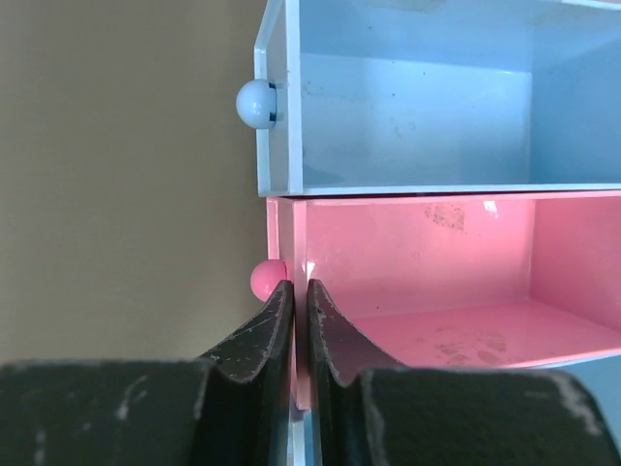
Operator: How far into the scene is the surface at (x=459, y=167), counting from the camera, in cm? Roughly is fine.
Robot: About 21 centimeters
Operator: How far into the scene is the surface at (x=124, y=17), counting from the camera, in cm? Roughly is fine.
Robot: About 16 centimeters
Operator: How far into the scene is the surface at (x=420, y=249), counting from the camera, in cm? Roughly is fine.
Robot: About 22 centimeters
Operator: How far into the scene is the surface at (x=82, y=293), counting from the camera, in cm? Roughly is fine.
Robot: About 18 centimeters
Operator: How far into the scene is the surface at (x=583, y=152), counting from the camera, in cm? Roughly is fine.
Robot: About 20 centimeters
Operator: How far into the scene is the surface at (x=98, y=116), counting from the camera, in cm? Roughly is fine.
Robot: About 17 centimeters
